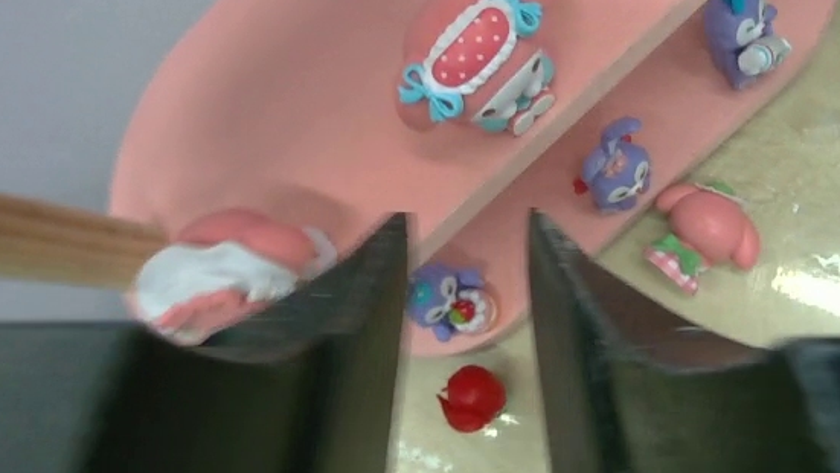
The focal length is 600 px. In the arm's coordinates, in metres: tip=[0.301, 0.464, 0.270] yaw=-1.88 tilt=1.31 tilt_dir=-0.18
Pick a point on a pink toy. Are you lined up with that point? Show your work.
Pink toy: pixel (479, 67)
Where the gripper would land if lowered vertically: (538, 266)
Offset right in the image ≈ 0.005 m (measured in the arm's xy plane; from this camera angle, the point appears left of the landing spot)
Offset up in the image ≈ 0.044 m
Image right, in the arm's axes = (cos(yaw), sin(yaw)) = (cos(-1.88), sin(-1.88)) = (-0.304, -0.953)
Image up, in the arm's axes = (-sin(yaw), cos(yaw)) = (0.953, -0.304)
Move = offset right × image right + offset up × image up = 0.005 × (-0.304, -0.953) + 0.044 × (0.953, -0.304) = (0.040, -0.018) m
New position = tip + move = (0.301, 0.464) + (0.040, -0.018) = (0.341, 0.446) m
Length of the move = √(0.040² + (-0.018)²) = 0.044 m
Lined up (within 0.02 m)? 0.044 ≥ 0.02, so no
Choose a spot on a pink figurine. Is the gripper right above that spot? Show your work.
Pink figurine: pixel (712, 231)
Where the gripper would land if lowered vertically: (538, 266)
Offset right in the image ≈ 0.044 m
Offset up in the image ≈ 0.047 m
Image right, in the arm's axes = (cos(yaw), sin(yaw)) = (cos(-1.88), sin(-1.88)) = (-0.304, -0.953)
Image up, in the arm's axes = (-sin(yaw), cos(yaw)) = (0.953, -0.304)
Move = offset right × image right + offset up × image up = 0.044 × (-0.304, -0.953) + 0.047 × (0.953, -0.304) = (0.031, -0.056) m
New position = tip + move = (0.301, 0.464) + (0.031, -0.056) = (0.332, 0.408) m
Length of the move = √(0.031² + (-0.056)²) = 0.064 m
Lined up (within 0.02 m)? 0.064 ≥ 0.02, so no
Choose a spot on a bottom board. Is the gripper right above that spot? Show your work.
Bottom board: pixel (685, 104)
Where the gripper would land if lowered vertically: (538, 266)
Offset right in the image ≈ 0.041 m
Offset up in the image ≈ 0.124 m
Image right, in the arm's axes = (cos(yaw), sin(yaw)) = (cos(-1.88), sin(-1.88)) = (-0.304, -0.953)
Image up, in the arm's axes = (-sin(yaw), cos(yaw)) = (0.953, -0.304)
Move = offset right × image right + offset up × image up = 0.041 × (-0.304, -0.953) + 0.124 × (0.953, -0.304) = (0.106, -0.077) m
New position = tip + move = (0.301, 0.464) + (0.106, -0.077) = (0.407, 0.387) m
Length of the move = √(0.106² + (-0.077)²) = 0.131 m
Lined up (within 0.02 m)? 0.131 ≥ 0.02, so no
